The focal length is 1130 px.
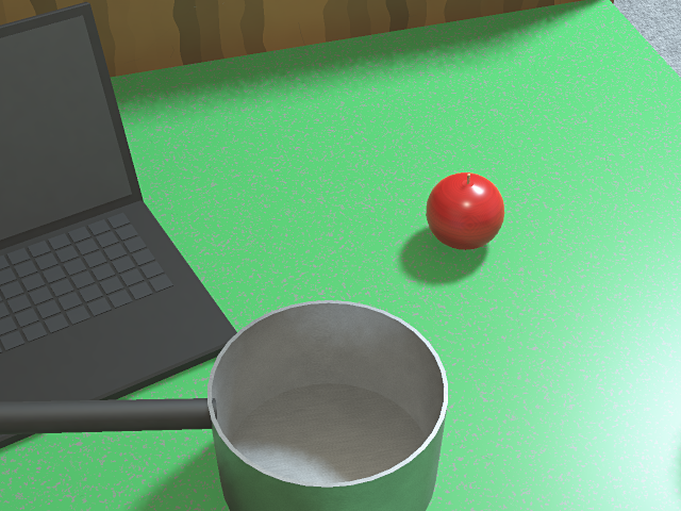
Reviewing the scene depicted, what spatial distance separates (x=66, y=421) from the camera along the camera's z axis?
2.482 ft

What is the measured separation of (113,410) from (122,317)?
0.20 meters

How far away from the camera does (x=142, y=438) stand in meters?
0.88

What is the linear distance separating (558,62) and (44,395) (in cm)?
68.7

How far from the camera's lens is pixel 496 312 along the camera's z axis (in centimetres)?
97.9

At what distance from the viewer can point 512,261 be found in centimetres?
102.6

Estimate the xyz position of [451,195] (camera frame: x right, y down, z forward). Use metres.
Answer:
(0.099, -0.053, 0.998)

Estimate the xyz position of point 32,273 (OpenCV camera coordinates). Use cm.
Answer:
(-27.0, 1.5, 99.5)

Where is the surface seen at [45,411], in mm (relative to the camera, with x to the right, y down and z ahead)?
(-196, 104, 754)

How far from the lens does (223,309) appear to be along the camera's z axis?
3.219 feet

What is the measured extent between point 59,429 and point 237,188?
396 mm

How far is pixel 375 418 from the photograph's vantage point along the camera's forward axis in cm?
88.9

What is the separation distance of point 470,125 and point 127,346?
449 millimetres

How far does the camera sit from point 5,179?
3.277ft

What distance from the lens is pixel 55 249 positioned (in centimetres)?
101.7

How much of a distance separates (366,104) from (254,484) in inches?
21.63

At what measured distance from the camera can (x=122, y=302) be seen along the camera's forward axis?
3.177ft
